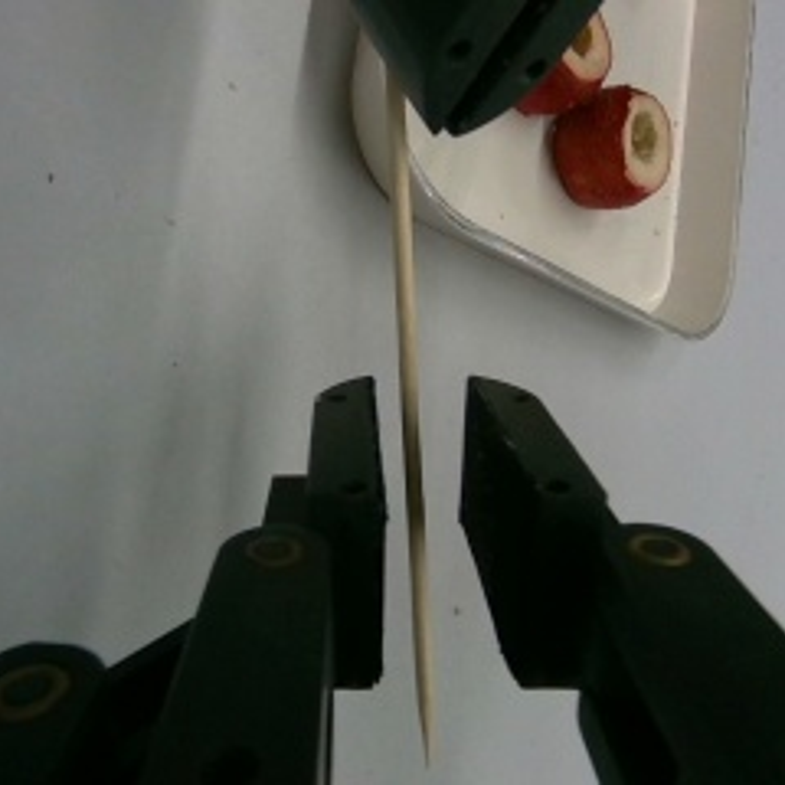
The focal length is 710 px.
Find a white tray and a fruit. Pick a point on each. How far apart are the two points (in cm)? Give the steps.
White tray: pixel (642, 256), depth ≈ 21.9 cm
Fruit: pixel (613, 139), depth ≈ 17.5 cm
Gap in the image plane ≈ 3.2 cm
Depth gap = 21.9 − 17.5 = 4.4 cm
Straight-line distance = √(gap in the image plane² + depth gap²) = √(3.2² + 4.4²) = 5.4 cm
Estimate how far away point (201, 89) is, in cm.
12.8
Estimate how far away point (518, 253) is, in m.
0.156
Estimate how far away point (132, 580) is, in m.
0.118
